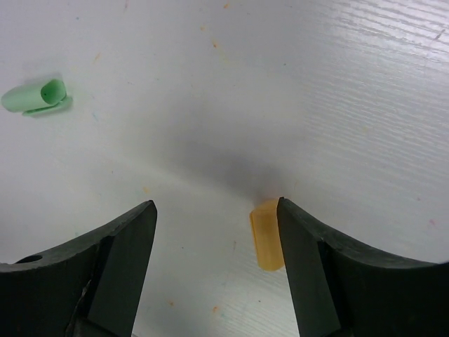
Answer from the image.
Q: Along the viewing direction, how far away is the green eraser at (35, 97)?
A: Approximately 18.7 centimetres.
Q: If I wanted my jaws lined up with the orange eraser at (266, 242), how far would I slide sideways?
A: 3.1 centimetres to the right to line up with the orange eraser at (266, 242).
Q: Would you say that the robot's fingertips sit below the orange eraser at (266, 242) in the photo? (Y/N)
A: N.
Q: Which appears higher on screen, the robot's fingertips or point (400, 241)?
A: In the image, the robot's fingertips appear higher than point (400, 241).
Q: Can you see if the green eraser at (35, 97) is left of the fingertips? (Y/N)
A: Y.
